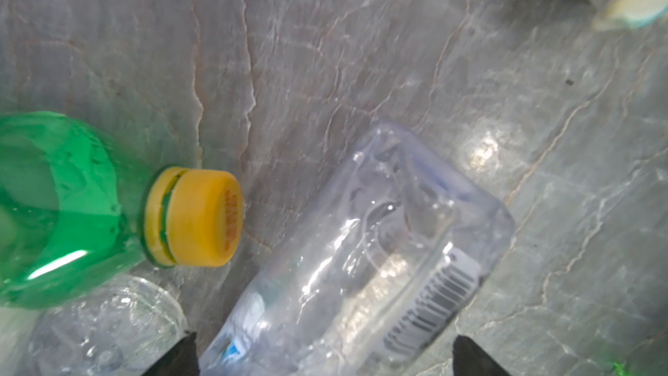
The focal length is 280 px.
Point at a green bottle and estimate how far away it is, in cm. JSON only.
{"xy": [44, 212], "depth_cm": 8.0}
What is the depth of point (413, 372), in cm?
14.0
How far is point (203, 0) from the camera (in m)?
0.103
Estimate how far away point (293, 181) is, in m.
0.119
